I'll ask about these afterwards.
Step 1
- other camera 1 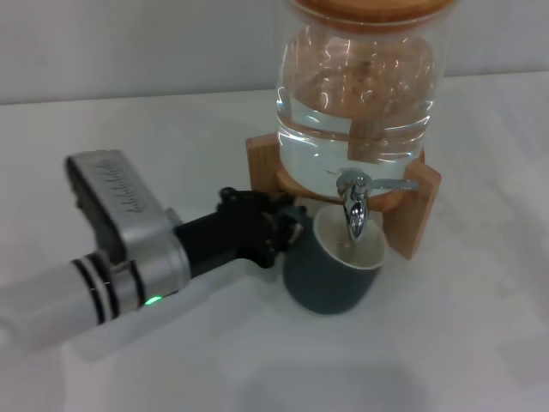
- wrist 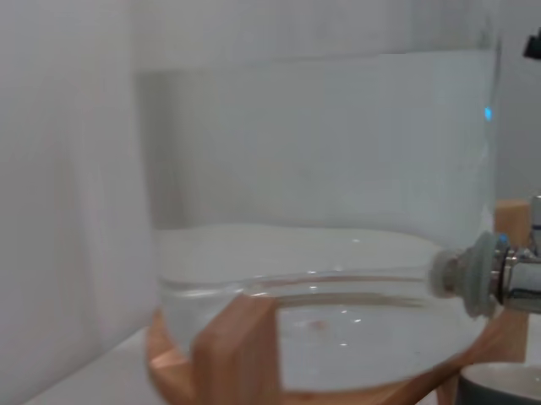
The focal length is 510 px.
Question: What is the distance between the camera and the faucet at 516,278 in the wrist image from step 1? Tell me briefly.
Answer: 0.184 meters or so.

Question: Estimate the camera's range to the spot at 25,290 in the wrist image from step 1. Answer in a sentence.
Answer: Its depth is about 0.364 meters.

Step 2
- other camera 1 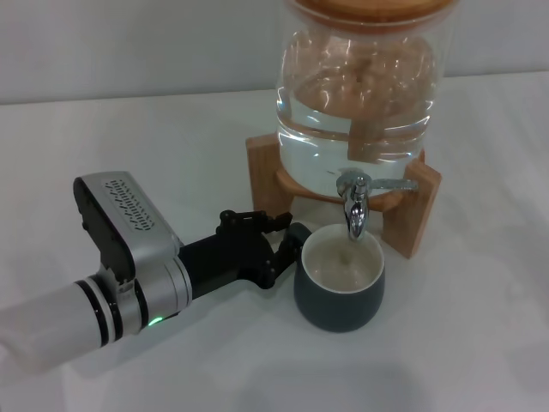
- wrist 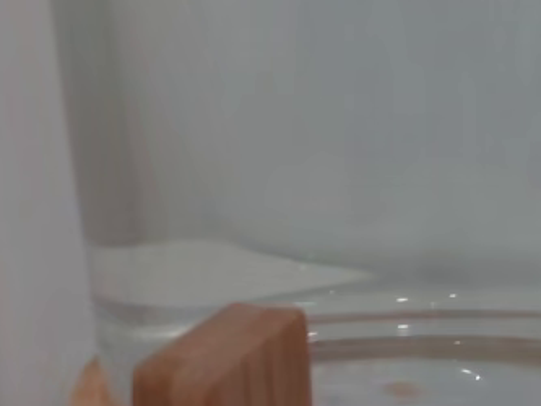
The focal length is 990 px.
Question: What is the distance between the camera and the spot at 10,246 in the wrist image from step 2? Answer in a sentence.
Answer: That's 0.424 meters.

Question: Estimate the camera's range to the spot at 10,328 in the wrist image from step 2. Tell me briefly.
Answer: Looks like 0.429 meters.

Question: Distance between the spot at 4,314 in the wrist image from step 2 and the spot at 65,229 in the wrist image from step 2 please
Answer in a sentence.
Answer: My estimate is 0.047 meters.

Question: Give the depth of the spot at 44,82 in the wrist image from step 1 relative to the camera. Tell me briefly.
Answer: Roughly 0.360 meters from the viewpoint.

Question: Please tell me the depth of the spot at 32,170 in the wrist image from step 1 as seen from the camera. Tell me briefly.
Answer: Looks like 0.359 meters.

